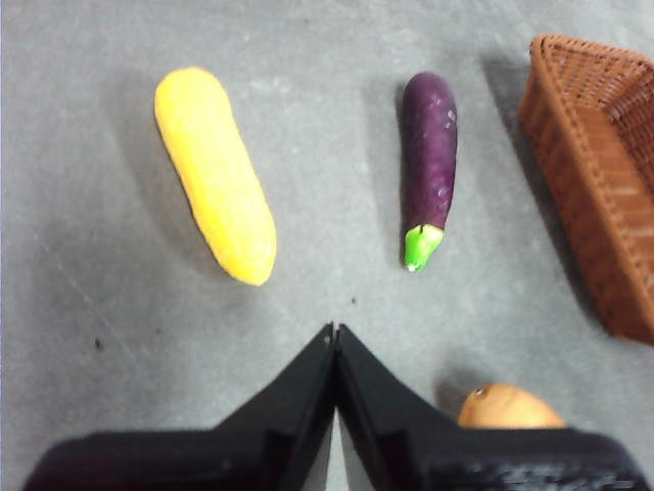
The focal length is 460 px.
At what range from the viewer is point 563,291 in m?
0.38

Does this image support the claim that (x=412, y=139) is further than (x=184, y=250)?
Yes

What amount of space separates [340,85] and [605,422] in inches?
12.85

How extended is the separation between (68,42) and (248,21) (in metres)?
0.13

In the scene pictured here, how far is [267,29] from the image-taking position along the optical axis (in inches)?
14.46

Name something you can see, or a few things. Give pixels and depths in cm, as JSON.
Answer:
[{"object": "potato", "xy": [508, 407], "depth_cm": 25.4}, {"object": "eggplant", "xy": [427, 166], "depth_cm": 33.3}, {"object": "yellow vegetable", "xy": [213, 172], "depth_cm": 25.6}]

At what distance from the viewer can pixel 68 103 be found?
0.906 feet

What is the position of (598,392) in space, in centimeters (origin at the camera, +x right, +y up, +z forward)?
(19.9, -11.0, 35.2)

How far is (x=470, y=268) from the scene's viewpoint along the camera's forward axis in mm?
351

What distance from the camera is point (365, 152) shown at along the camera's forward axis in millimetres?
356

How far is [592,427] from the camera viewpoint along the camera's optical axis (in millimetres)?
337

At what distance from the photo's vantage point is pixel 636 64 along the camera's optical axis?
1.474 ft

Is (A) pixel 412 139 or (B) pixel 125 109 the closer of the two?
(B) pixel 125 109

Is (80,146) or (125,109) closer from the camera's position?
(80,146)

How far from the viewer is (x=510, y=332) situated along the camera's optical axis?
341mm

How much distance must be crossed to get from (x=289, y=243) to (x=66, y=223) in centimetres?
12.4

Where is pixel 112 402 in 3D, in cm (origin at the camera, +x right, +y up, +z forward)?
(-10.6, -7.5, 22.3)

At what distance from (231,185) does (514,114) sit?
1.044 feet
